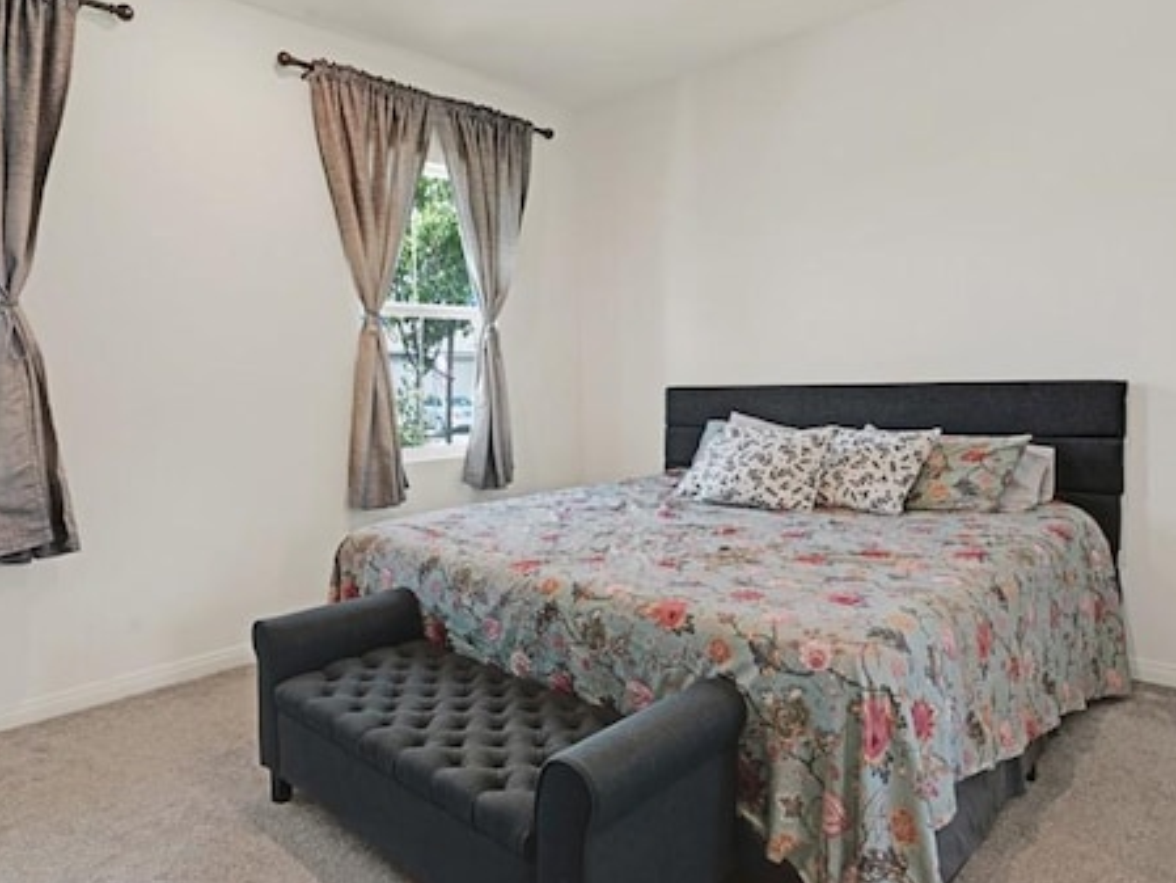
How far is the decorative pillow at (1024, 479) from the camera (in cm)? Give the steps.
Endpoints: (1027, 445), (1027, 511)
Physical size ~ 24.7 cm
Apparent size = 511 - 445 = 66 px
Focal length ~ 820 px
Depth = focal length * physical size / apparent size = 820 * 24.7 / 66 = 306.9 cm
